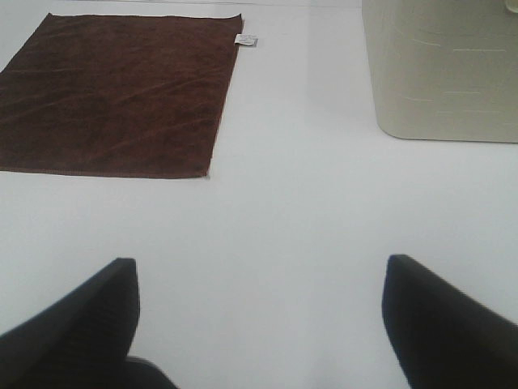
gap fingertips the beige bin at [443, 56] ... 33.8 centimetres
